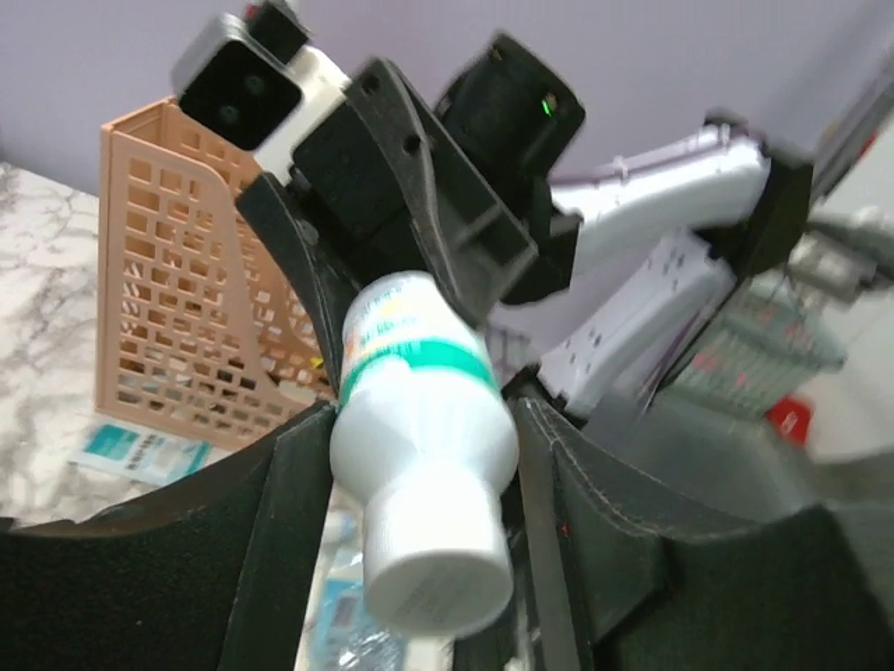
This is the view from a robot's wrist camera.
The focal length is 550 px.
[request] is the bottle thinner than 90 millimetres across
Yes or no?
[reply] Yes.
